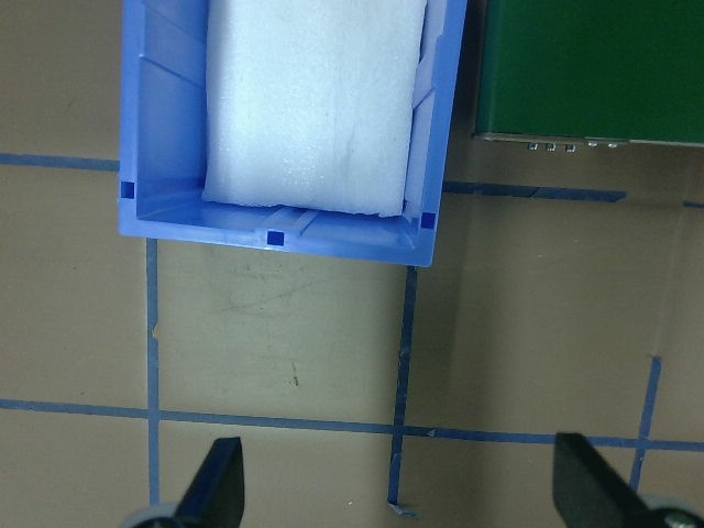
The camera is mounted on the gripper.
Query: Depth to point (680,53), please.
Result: 14.2 in
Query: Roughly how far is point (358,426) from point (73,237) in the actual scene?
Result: 12.5 in
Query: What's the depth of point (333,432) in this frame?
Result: 19.5 in
